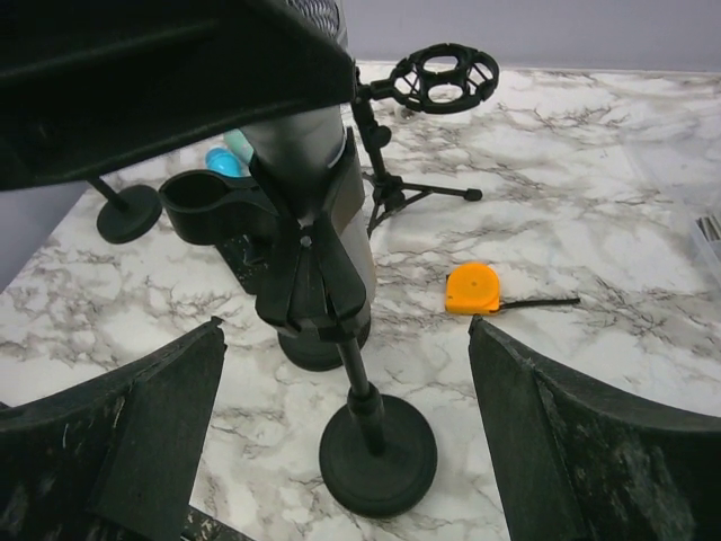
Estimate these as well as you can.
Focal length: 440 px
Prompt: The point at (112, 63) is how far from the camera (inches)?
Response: It's roughly 3.7 inches from the lens.

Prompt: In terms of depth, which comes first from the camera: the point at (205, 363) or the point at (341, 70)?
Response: That would be the point at (341, 70).

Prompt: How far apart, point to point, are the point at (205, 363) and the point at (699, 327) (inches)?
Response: The distance is about 18.6 inches.

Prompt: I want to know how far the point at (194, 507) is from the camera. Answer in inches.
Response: 17.6 inches, roughly.

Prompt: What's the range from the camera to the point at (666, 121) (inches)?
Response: Roughly 22.0 inches from the viewpoint.

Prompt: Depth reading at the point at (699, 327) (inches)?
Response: The camera is 16.7 inches from the point at (699, 327).

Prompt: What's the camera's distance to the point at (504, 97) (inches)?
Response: About 25.6 inches.

